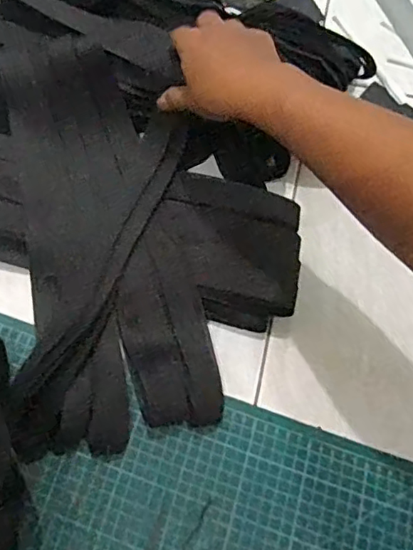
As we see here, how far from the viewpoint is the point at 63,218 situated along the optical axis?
0.531m

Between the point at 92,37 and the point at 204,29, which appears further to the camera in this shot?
the point at 92,37

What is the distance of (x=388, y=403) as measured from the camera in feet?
1.780

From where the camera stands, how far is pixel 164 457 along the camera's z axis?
0.507 m

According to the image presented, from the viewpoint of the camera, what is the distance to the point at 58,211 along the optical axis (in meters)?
0.531

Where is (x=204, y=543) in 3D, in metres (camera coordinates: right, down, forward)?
(-0.004, 0.220, 0.492)

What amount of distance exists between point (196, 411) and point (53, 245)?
0.205 metres

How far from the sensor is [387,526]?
1.670 feet

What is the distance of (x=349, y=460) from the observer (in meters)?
0.522

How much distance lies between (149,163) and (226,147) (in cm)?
9.1

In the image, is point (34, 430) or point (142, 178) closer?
point (34, 430)

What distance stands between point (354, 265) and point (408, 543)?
237 mm

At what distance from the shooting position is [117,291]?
0.530 meters

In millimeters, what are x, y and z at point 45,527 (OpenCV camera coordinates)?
(-136, 209, 477)

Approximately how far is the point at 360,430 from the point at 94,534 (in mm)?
247

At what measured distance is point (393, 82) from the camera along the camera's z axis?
645 millimetres

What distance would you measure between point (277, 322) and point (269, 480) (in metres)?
0.137

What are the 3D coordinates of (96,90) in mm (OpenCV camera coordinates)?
(-112, -190, 538)

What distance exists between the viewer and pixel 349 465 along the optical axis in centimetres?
52.0

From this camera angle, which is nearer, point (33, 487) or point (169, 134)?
point (33, 487)

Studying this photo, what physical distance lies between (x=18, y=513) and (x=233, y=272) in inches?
10.96
